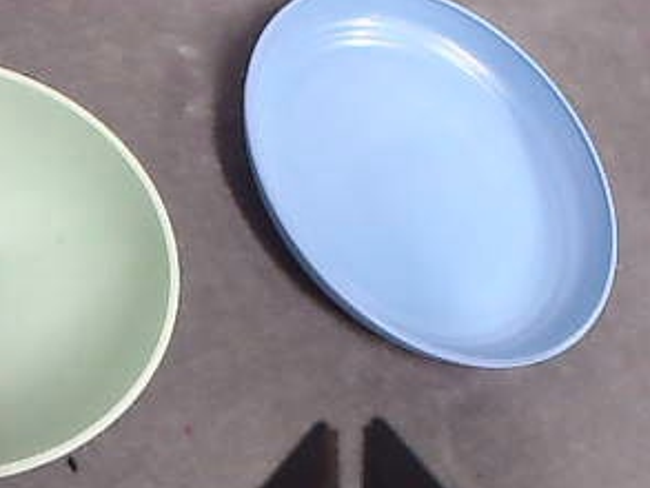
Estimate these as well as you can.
### So the gripper opens to 20 in. Is the plate at pixel (431, 176) narrow enough for it? Write 1 for yes and 0 for no.
1

### Right or left? Which way must the plate at pixel (431, 176) be moved for it to appear horizontally centred in the photo?
left

